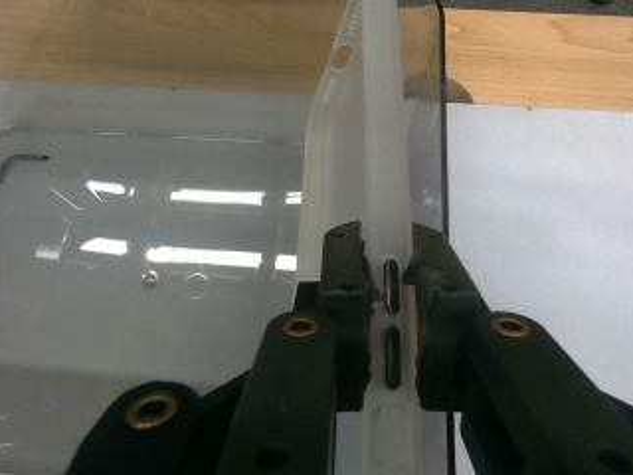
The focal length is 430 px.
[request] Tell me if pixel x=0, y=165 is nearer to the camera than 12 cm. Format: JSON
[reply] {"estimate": false}
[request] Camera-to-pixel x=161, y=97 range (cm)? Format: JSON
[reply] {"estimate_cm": 24.4}
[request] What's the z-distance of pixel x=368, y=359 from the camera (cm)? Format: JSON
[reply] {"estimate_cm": 8.1}
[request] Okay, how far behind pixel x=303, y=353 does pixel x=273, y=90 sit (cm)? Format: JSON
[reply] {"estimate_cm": 19.2}
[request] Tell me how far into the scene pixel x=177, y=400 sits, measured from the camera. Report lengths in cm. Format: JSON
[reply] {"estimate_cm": 6.1}
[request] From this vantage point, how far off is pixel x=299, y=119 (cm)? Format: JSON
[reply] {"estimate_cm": 23.3}
